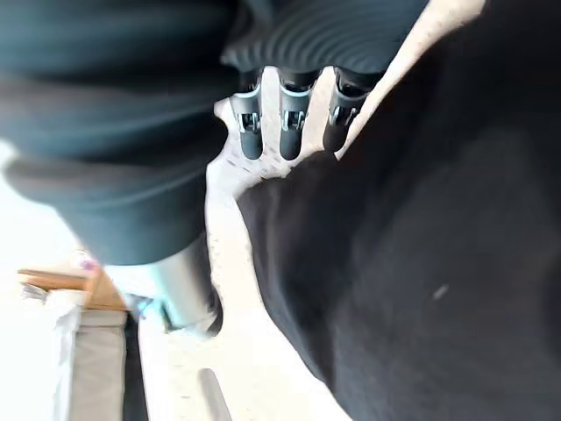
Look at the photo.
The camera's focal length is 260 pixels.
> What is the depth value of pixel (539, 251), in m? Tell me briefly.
From the viewpoint of this photo, pixel (539, 251) is 0.095 meters away.
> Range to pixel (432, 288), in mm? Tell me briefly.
Pixel (432, 288) has a depth from the camera of 114 millimeters.
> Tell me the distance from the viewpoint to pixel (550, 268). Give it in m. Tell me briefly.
The distance from the camera to pixel (550, 268) is 0.091 meters.
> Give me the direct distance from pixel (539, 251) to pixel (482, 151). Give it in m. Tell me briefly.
The vector from pixel (539, 251) to pixel (482, 151) has a length of 0.046 meters.
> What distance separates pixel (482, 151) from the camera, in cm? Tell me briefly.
Pixel (482, 151) has a depth from the camera of 11.5 centimeters.
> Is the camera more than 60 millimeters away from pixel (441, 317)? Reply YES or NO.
YES
